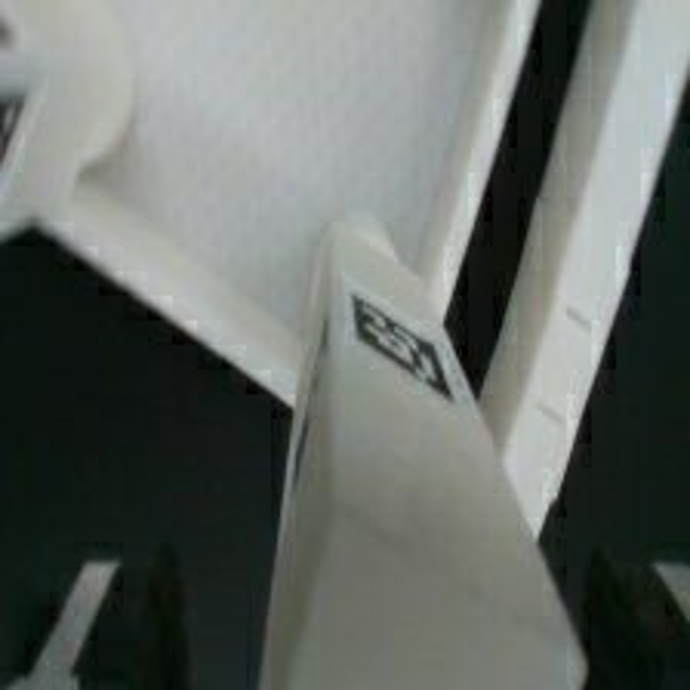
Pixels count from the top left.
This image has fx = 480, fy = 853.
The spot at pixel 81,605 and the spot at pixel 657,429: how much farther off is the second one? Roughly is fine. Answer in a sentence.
The extra depth of the spot at pixel 657,429 over the spot at pixel 81,605 is 5 in.

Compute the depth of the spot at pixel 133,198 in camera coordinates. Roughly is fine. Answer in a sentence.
The estimated depth of the spot at pixel 133,198 from the camera is 7 in.

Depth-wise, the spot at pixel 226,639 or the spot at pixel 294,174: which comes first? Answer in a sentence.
Weighing the spot at pixel 226,639 against the spot at pixel 294,174 for camera distance, the nearer is the spot at pixel 294,174.

